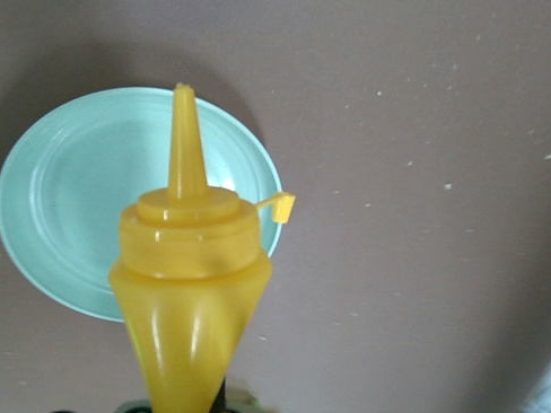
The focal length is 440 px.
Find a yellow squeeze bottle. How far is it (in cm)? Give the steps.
Location: (190, 273)
Edges: (112, 269), (249, 314)
Size in the image = √((249 − 112)² + (314 − 269)²) = 144 px
Physical size ≈ 3.6 cm
Distance = focal length × physical size / size in the image = 440 × 3.6 / 144 = 11.0 cm
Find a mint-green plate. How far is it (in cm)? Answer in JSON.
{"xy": [82, 164], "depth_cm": 29.7}
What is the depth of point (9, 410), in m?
0.450
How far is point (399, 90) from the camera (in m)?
0.309
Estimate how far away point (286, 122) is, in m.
0.310
